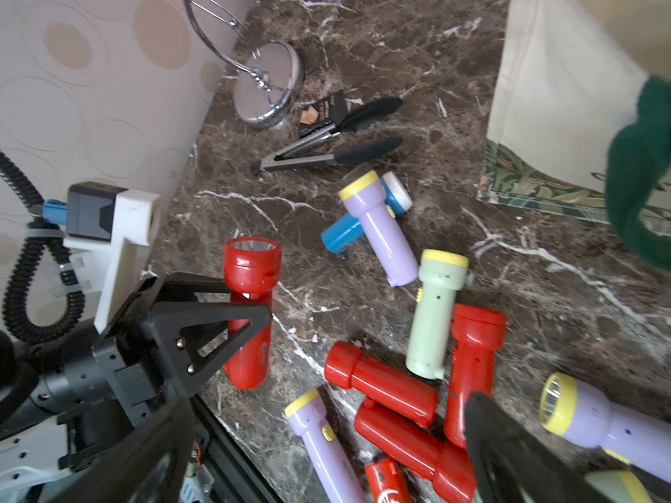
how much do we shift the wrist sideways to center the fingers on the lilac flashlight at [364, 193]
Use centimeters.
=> 3.5 right
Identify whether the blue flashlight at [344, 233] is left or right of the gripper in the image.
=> right
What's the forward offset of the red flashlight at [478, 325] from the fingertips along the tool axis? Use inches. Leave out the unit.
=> 5.6
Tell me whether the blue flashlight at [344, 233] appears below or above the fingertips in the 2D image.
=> above
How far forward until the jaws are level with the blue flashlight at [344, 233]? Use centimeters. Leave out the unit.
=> 25.9
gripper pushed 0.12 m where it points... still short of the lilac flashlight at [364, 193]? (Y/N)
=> Y
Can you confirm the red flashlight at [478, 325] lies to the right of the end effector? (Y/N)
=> Y
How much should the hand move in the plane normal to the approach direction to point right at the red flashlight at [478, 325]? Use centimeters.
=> 13.7 right, then 8.7 down
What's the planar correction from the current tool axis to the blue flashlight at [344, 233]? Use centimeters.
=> 1.8 right, then 5.1 down
